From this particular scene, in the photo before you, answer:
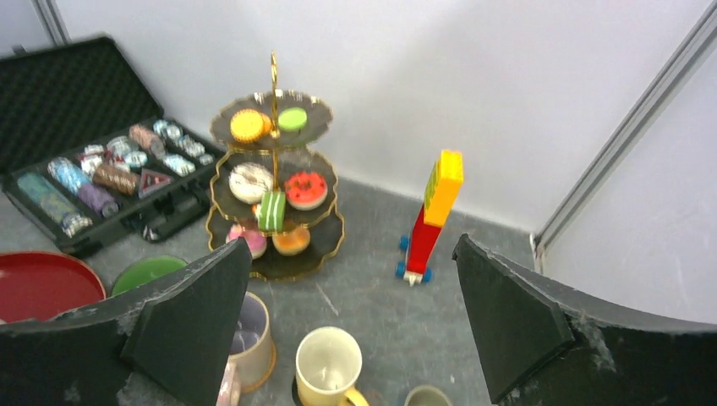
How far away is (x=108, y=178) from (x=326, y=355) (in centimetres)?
49.1

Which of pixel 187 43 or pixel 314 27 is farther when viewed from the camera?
pixel 187 43

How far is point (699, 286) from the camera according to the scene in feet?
1.332

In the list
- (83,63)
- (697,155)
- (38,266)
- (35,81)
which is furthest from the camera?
(83,63)

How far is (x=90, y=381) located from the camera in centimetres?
6.2

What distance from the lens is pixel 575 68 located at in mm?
596

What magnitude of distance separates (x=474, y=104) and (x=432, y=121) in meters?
0.086

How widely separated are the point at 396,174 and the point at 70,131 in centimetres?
67.0

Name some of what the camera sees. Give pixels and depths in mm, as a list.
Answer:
- stand [325,245]: 672 mm

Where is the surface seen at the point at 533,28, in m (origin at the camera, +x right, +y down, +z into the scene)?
(0.282, -0.280, 0.577)

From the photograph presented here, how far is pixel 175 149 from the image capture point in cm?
76.7

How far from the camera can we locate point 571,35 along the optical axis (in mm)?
570

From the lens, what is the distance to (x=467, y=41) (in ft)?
2.025

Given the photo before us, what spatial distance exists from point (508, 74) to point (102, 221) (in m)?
0.733

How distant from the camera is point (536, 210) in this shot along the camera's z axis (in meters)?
0.791

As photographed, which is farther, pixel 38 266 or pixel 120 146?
pixel 120 146

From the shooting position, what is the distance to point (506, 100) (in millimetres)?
662

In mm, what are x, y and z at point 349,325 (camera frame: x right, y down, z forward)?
(-11, 196, 592)
